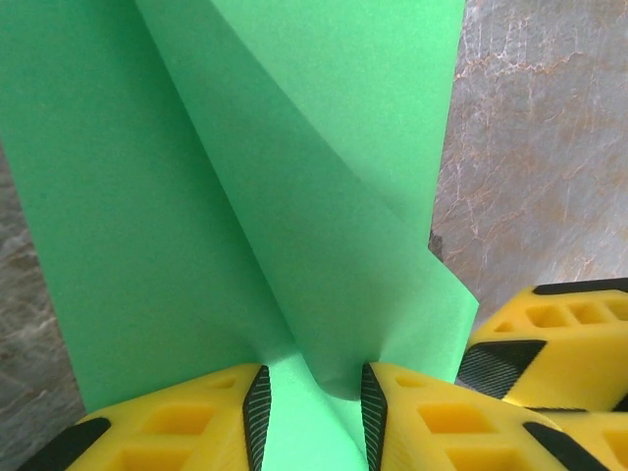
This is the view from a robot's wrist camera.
- side shift to align with the green sheet at 223,162 (m): left by 0.016
- Up/down (gripper camera) from the gripper axis to the green sheet at 223,162: up
